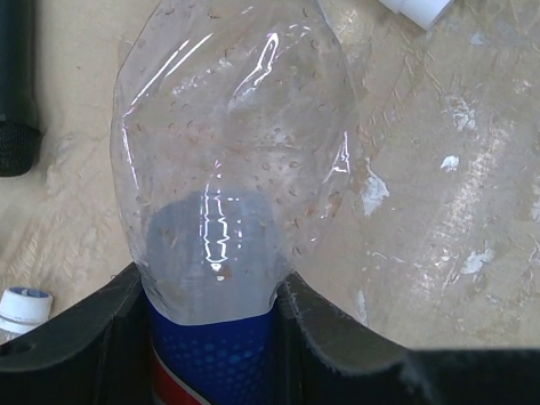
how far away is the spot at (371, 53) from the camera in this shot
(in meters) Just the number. 0.278
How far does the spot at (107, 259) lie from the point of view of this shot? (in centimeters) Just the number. 29.2
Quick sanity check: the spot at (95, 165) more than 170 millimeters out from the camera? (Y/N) Y
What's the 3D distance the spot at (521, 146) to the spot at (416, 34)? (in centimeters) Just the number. 9.0
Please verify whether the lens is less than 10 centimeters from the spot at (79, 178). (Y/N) N
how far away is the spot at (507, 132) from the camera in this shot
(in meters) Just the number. 0.266
